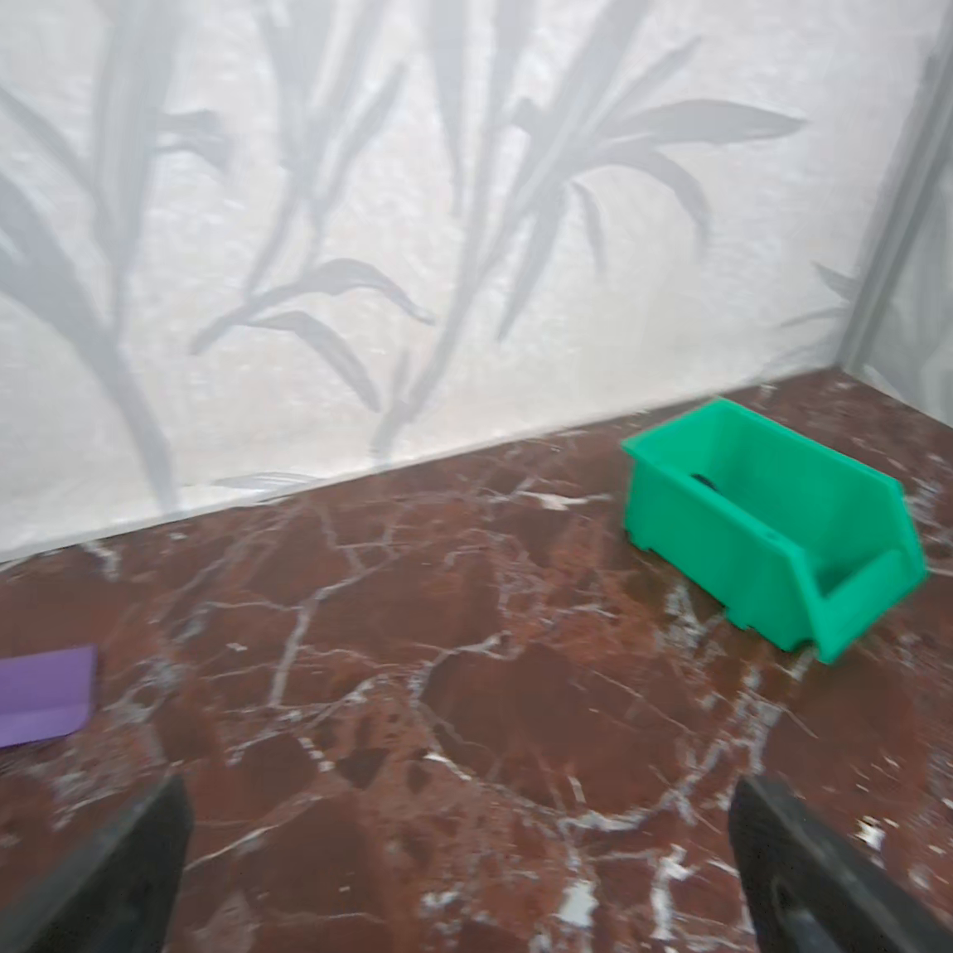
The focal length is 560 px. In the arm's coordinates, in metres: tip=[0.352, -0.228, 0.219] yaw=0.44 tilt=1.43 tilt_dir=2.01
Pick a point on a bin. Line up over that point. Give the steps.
Bin: at (726, 552)
Spot straight below the gripper: below the picture
Gap right in the picture ≈ 0.184 m
Gap up in the picture ≈ 0.237 m
Picture right, in the arm's axes = (cos(yaw), sin(yaw)) = (cos(0.44), sin(0.44)) = (0.905, 0.426)
Picture up, in the arm's axes = (-sin(yaw), cos(yaw)) = (-0.426, 0.905)
Move = gap right × picture right + gap up × picture up = 0.184 × (0.905, 0.426) + 0.237 × (-0.426, 0.905) = (0.066, 0.293) m
New position = tip + move = (0.352, -0.228) + (0.066, 0.293) = (0.418, 0.065) m
Distance to move = √(0.066² + 0.293²) = 0.300 m
Lined up already (within 0.02 m)? 0.300 ≥ 0.02, so no
